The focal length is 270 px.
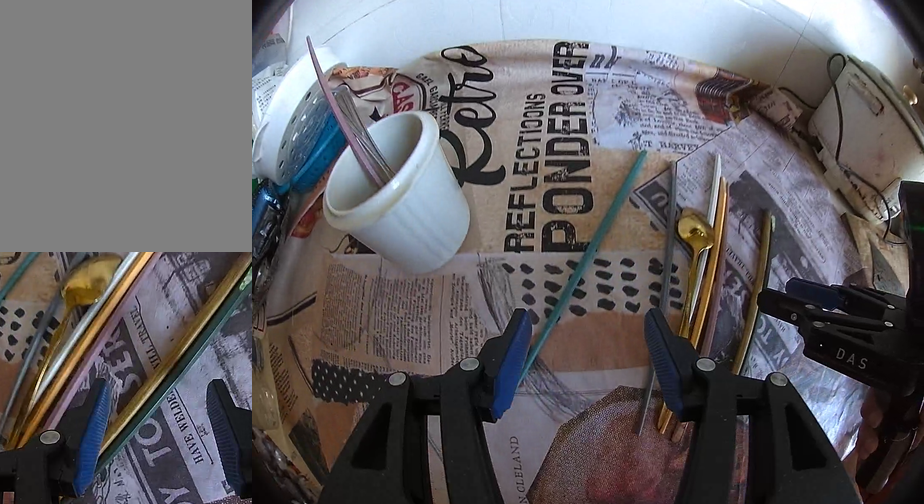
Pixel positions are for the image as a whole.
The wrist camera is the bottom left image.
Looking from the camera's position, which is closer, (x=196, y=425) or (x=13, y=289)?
(x=196, y=425)

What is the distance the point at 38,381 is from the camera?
17.1cm

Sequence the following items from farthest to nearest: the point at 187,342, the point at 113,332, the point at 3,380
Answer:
1. the point at 3,380
2. the point at 113,332
3. the point at 187,342

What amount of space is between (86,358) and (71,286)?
0.049 meters

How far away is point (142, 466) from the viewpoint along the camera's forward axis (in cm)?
14.7

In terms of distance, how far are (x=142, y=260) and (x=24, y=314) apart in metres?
0.097

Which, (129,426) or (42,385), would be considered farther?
(42,385)

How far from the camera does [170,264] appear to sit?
0.498 ft

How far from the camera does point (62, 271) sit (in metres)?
0.182

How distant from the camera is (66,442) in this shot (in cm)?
8.2

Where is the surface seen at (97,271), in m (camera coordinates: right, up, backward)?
(-0.020, 0.069, -0.166)

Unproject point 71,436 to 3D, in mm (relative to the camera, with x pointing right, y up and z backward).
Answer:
(-18, -19, -84)

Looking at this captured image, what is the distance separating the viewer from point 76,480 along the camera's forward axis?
0.072 m

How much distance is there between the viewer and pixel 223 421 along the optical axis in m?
0.094

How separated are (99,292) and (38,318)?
53 millimetres

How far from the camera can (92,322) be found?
164 millimetres

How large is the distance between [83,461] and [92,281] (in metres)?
0.123
